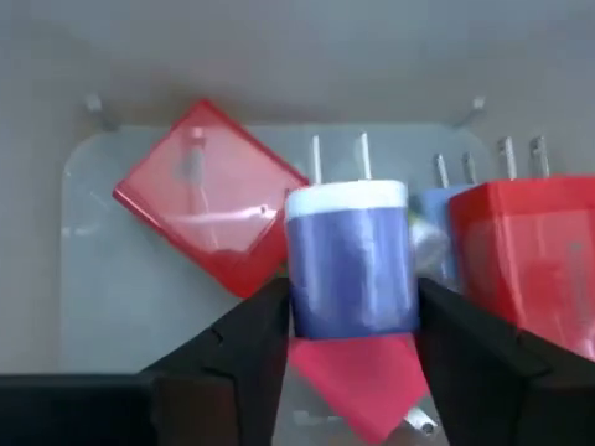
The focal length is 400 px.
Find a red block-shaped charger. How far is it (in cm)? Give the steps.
Position in the image: (207, 186)
Opposite edges: (180, 249), (263, 146)
Span in the image = √((263 - 180)² + (249 - 146)²) = 132 px
Real span ≈ 4.6 cm
Depth = focal length · real span / span in the image = 400 · 4.6 / 132 = 13.9 cm
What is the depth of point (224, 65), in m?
0.133
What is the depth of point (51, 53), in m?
0.119
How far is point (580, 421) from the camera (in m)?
0.048
